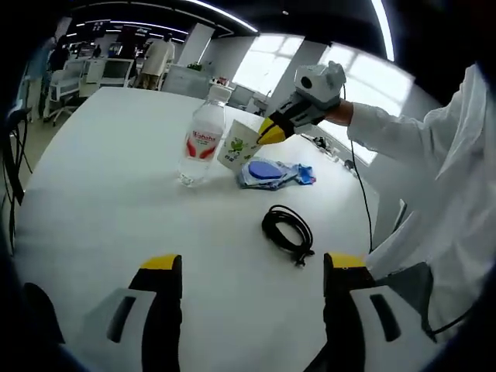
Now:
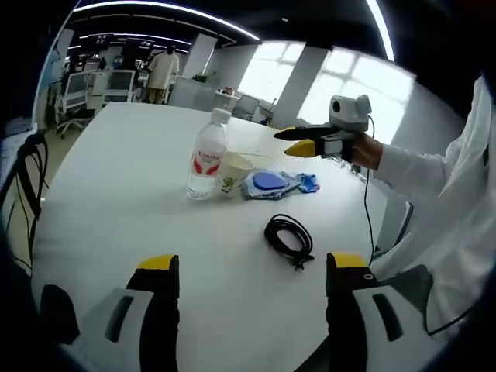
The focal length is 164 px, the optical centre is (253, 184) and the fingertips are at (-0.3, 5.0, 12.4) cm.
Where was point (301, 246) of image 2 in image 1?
[302, 240]
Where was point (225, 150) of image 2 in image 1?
[221, 132]
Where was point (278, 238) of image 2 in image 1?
[277, 231]
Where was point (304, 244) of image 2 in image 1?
[305, 238]
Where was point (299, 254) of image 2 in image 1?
[300, 249]
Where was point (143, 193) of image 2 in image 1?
[131, 179]
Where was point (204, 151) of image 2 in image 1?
[198, 131]
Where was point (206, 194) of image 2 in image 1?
[199, 180]
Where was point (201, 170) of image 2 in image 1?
[195, 153]
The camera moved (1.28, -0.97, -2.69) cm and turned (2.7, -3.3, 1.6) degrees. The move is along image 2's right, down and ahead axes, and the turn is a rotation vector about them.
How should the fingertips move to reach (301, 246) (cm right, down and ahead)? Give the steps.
Match in image 1: (302, 240)
Lens distortion: too large to triangulate
Estimated depth ≈ 32.0 cm
Right of the camera ≈ 10.4 cm
Down from the camera ≈ 13.0 cm
Offset = (right, down, depth) - fingertips = (10.4, 13.0, 32.0) - (-0.3, 5.0, 12.4) = (10.7, 8.0, 19.6) cm
Between the fingers? no
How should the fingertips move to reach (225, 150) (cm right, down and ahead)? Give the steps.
Match in image 1: (221, 132)
Lens distortion: small
With the camera's turn undone = (221, 132) rotated by (-2.7, 3.3, -1.6) degrees = (230, 142)
Disparity in y = 142 - 150 = -8 px, too small to triangulate
Estimated depth ≈ 27.6 cm
Right of the camera ≈ -4.8 cm
Down from the camera ≈ -5.9 cm
Offset = (right, down, depth) - fingertips = (-4.8, -5.9, 27.6) - (-0.3, 5.0, 12.4) = (-4.5, -10.9, 15.2) cm
Between the fingers? no
